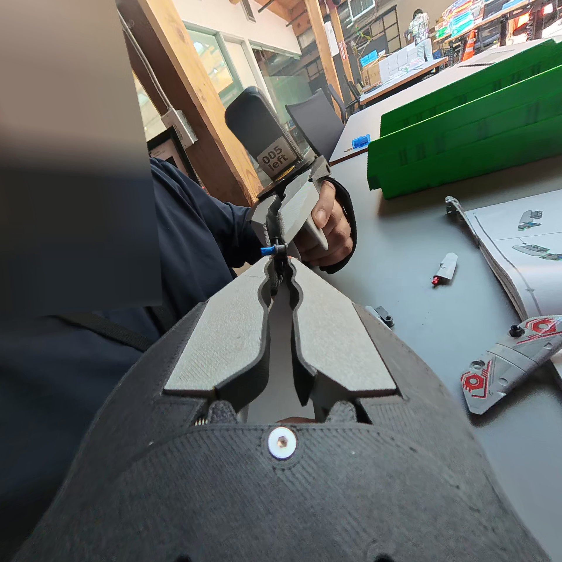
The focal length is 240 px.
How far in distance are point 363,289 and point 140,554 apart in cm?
26.4

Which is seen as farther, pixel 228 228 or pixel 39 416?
pixel 228 228

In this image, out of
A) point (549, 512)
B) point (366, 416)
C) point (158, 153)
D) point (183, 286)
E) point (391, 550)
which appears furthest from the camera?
point (158, 153)

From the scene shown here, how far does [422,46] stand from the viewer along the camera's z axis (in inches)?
106.83

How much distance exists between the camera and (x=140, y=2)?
2.280 ft

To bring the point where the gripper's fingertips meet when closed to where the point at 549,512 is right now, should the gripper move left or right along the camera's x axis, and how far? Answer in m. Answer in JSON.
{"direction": "right", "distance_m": 0.123}

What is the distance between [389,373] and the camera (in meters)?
0.069

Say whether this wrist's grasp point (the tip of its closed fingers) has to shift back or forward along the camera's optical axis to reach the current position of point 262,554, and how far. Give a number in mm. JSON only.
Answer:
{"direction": "back", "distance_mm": 116}

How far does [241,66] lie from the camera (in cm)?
417.2

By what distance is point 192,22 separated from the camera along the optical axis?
123.33 inches

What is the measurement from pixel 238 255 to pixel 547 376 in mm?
402

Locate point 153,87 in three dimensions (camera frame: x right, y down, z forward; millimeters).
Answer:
(-443, -670, 819)

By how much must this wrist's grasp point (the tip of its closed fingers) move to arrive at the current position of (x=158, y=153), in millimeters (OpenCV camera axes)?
(-388, -390, 593)

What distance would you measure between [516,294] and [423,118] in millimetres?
463

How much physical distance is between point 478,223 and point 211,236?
355mm

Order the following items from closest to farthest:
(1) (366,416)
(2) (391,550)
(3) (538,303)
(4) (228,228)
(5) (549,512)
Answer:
1. (2) (391,550)
2. (1) (366,416)
3. (5) (549,512)
4. (3) (538,303)
5. (4) (228,228)

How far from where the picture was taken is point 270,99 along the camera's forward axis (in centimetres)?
473.5

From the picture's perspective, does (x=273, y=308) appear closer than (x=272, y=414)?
No

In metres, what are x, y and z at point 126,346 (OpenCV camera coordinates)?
(-0.156, 0.066, 0.237)

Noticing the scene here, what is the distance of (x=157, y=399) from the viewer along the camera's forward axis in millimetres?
62

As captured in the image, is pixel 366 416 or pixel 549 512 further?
pixel 549 512

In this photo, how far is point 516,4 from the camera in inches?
116.21

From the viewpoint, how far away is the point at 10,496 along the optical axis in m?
0.163

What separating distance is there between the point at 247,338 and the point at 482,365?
0.550 ft

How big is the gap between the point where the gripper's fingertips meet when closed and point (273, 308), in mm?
175

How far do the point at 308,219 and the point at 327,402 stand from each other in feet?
0.468

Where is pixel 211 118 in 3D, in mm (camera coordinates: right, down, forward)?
(-255, -599, 867)
